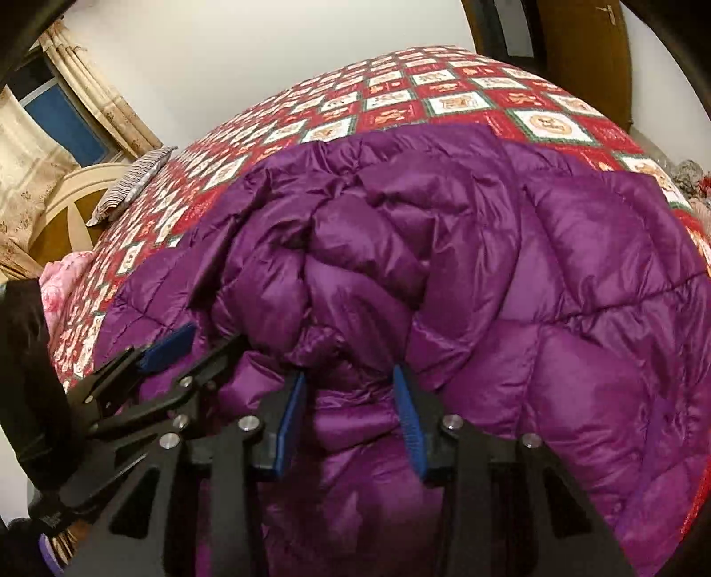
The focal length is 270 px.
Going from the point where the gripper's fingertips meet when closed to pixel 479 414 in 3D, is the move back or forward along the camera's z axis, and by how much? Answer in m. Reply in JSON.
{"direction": "back", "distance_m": 0.032}

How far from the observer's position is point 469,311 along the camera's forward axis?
0.111 metres

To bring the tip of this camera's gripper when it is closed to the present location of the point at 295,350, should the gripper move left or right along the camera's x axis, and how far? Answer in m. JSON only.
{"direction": "left", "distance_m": 0.024}

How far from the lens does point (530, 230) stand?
121 millimetres

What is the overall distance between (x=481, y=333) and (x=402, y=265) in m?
0.046

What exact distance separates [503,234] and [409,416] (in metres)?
0.097

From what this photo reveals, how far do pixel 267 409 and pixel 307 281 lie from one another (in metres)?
0.058

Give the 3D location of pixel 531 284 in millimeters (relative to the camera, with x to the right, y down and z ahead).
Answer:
(89, -12, 111)

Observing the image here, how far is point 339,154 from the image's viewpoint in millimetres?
191

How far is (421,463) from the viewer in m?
0.068

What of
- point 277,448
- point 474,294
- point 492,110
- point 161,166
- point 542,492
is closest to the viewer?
point 542,492

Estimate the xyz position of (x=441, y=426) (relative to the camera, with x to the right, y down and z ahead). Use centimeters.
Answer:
(2.9, 3.6, 7.5)

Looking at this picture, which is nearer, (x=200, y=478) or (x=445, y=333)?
(x=200, y=478)

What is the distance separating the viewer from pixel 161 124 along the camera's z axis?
4.217 feet

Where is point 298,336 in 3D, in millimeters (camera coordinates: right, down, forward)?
(-21, 12, 119)

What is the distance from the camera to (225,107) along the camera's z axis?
4.350ft

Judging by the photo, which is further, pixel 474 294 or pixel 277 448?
pixel 474 294

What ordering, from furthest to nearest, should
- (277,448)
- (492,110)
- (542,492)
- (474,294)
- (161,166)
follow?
(161,166), (492,110), (474,294), (277,448), (542,492)

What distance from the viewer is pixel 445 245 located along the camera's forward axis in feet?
0.383

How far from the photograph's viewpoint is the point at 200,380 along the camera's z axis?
0.377ft

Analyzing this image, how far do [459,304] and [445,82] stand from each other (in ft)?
1.299

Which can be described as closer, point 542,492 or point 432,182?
point 542,492

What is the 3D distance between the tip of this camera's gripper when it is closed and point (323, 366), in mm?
19

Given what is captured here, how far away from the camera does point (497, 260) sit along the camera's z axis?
0.368 feet

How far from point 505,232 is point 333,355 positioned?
4.02 inches

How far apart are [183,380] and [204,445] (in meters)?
0.050

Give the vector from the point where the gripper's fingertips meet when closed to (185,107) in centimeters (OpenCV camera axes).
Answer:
(-110.3, -140.2, 110.8)
